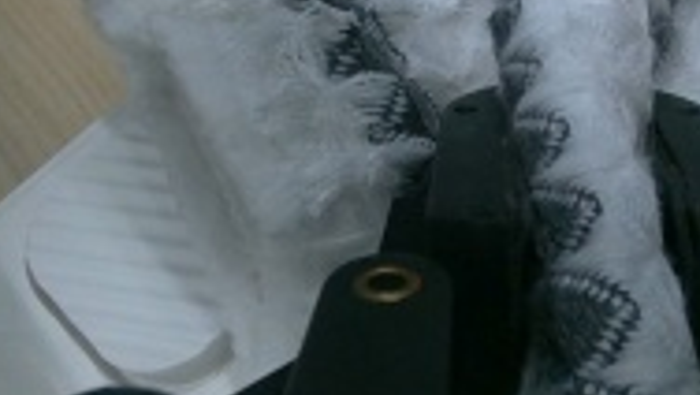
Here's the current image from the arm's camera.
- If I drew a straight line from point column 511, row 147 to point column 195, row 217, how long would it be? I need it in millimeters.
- That's roughly 42 mm.
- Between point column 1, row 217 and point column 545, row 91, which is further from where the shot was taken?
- Probably point column 1, row 217.
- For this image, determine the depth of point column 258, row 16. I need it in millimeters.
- Roughly 99 mm from the viewpoint.
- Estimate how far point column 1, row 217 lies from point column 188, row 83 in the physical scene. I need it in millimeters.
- Somewhere around 66 mm.
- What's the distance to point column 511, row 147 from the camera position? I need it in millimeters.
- Close to 86 mm.
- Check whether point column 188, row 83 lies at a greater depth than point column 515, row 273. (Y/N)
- Y
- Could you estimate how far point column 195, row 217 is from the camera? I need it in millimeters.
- 107 mm from the camera.
